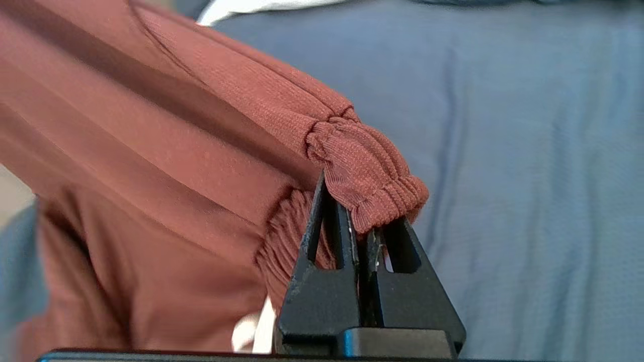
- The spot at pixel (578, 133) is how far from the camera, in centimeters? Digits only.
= 41.8
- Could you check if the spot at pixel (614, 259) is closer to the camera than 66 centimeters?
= Yes
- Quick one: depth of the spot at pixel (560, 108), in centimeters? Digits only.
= 44.0
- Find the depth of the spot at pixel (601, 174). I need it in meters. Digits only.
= 0.388
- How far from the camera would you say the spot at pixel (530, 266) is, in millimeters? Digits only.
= 357
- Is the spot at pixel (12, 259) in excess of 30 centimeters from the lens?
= Yes
